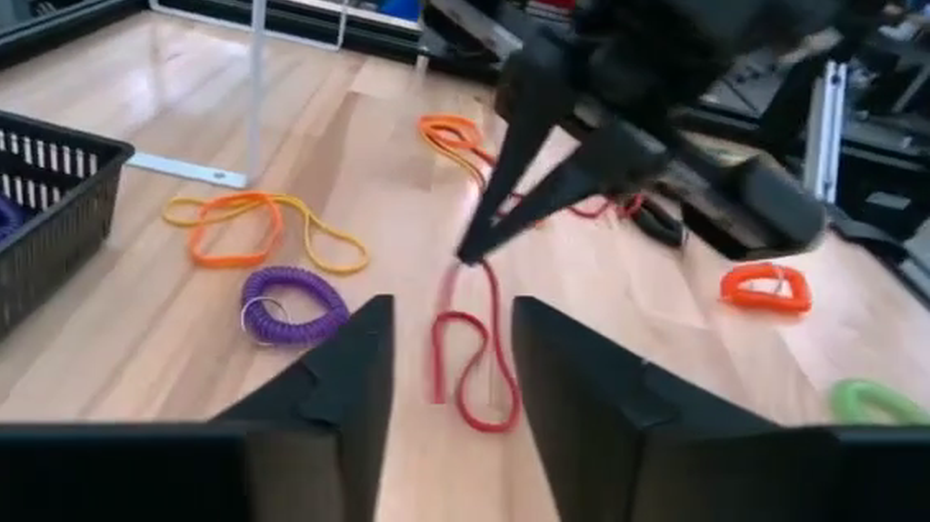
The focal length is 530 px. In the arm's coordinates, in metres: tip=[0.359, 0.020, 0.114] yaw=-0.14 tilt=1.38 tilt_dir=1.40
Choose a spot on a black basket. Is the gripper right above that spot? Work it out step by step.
Black basket: at (27, 138)
Going straight down, the gripper lands: below the image
Gap right in the image ≈ -0.194 m
Gap up in the image ≈ 0.165 m
Image right, in the arm's axes = (cos(yaw), sin(yaw)) = (cos(-0.14), sin(-0.14)) = (0.990, -0.140)
Image up, in the arm's axes = (-sin(yaw), cos(yaw)) = (0.140, 0.990)
Move = gap right × image right + gap up × image up = -0.194 × (0.990, -0.140) + 0.165 × (0.140, 0.990) = (-0.169, 0.191) m
Target = tip + move = (0.359, 0.020) + (-0.169, 0.191) = (0.190, 0.211) m
Distance to move = √((-0.169)² + 0.191²) = 0.255 m
Lined up (within 0.02 m)? 0.255 ≥ 0.02, so no
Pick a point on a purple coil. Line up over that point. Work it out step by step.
Purple coil: at (290, 301)
Going straight down, the gripper lands: below the image
Gap right in the image ≈ -0.055 m
Gap up in the image ≈ 0.132 m
Image right, in the arm's axes = (cos(yaw), sin(yaw)) = (cos(-0.14), sin(-0.14)) = (0.990, -0.140)
Image up, in the arm's axes = (-sin(yaw), cos(yaw)) = (0.140, 0.990)
Move = gap right × image right + gap up × image up = -0.055 × (0.990, -0.140) + 0.132 × (0.140, 0.990) = (-0.036, 0.138) m
Target = tip + move = (0.359, 0.020) + (-0.036, 0.138) = (0.323, 0.158) m
Distance to move = √((-0.036)² + 0.138²) = 0.143 m
Lined up before moving (within 0.02 m)? 0.143 ≥ 0.02, so no
